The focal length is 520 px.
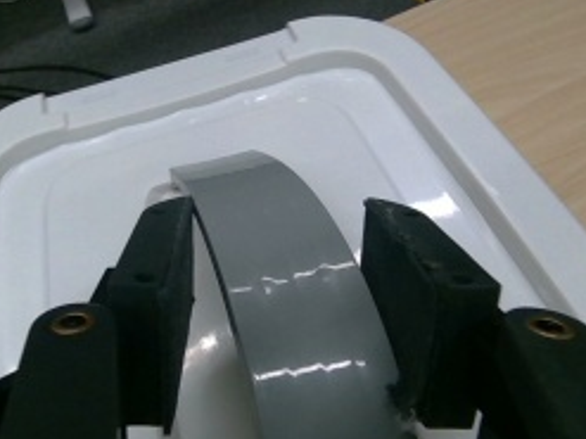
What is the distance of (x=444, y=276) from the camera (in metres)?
0.080

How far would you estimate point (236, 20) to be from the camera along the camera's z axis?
1.465 metres

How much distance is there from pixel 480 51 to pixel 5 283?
0.342 meters

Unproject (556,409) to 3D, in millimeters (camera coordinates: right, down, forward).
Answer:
(28, 20, 59)

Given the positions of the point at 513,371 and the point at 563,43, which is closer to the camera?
the point at 513,371

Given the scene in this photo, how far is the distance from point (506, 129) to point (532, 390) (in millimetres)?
301

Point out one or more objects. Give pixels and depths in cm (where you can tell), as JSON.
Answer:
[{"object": "grey handle", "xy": [290, 288]}, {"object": "white lid", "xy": [5, 205], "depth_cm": 27.5}]

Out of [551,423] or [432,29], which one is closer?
[551,423]

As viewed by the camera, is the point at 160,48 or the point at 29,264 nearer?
the point at 29,264

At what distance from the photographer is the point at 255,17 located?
1.467m

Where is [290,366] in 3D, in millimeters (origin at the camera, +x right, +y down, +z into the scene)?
(-1, 25, 87)

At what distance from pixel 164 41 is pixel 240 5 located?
25.1cm

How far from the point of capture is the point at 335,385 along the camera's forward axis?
87 millimetres

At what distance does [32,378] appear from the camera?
5.7 centimetres

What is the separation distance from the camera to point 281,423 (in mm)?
82

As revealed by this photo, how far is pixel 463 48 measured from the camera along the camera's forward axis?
0.380 meters

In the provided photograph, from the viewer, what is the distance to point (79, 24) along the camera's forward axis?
1.475 meters

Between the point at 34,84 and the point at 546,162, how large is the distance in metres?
1.401
